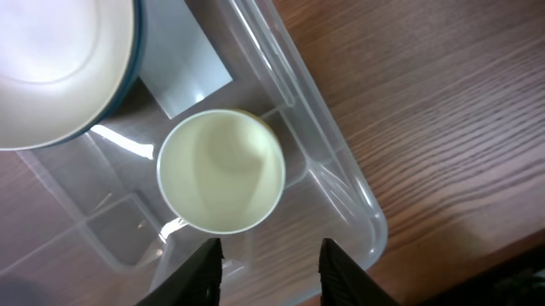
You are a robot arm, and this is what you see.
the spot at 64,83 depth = 23 centimeters
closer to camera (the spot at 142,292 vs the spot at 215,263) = The spot at 215,263
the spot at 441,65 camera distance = 26 centimeters
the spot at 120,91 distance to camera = 20 centimeters
